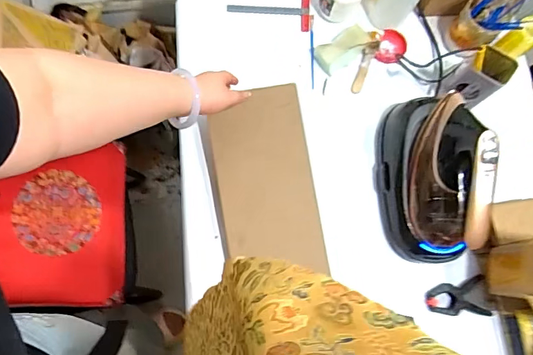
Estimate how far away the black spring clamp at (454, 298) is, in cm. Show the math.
Edges: (424, 296), (487, 296)
Real size ≈ 11.4 cm
Size in pixels = 487 - 424 = 63 px
Focal length ≈ 400 px
Depth = focal length × real size / size in pixels = 400 × 11.4 / 63 = 72.4 cm
